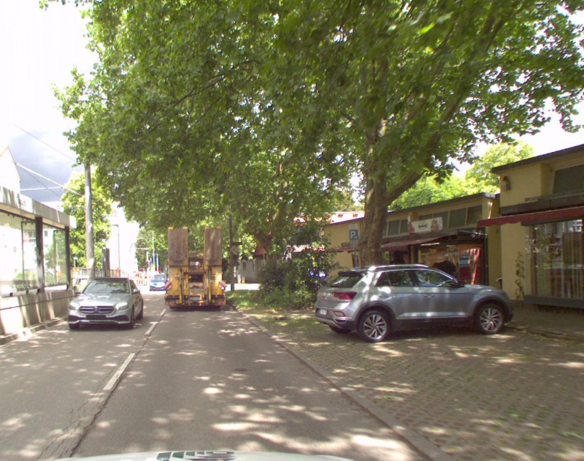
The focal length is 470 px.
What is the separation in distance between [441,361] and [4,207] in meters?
10.5

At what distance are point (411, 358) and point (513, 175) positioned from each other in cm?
950

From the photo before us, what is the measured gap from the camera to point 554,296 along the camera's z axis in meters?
13.9

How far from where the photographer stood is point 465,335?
11090mm

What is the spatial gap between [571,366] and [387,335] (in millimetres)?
2972

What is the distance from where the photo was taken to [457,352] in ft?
29.3

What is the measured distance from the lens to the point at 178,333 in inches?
476

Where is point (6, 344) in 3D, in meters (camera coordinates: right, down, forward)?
(-6.51, 2.52, 9.51)

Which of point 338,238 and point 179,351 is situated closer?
point 179,351

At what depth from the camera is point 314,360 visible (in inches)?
334

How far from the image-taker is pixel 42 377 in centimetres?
641

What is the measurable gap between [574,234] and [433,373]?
8107mm

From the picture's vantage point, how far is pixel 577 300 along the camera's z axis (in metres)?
13.1

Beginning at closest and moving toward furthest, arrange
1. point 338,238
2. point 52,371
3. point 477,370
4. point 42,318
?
point 52,371
point 477,370
point 42,318
point 338,238

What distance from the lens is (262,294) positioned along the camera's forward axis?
22922 millimetres

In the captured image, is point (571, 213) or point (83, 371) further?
point (571, 213)

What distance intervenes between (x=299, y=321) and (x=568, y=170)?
26.8 feet

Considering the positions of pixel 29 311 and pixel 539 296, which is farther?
pixel 539 296

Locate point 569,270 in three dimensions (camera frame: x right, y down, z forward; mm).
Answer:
(6719, 1095, 13825)

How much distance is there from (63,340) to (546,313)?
1234 centimetres

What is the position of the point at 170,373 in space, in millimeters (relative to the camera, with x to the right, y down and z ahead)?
(-1949, 2233, 7134)

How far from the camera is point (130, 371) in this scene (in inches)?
280

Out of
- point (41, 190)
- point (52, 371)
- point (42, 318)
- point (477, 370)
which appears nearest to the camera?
point (52, 371)
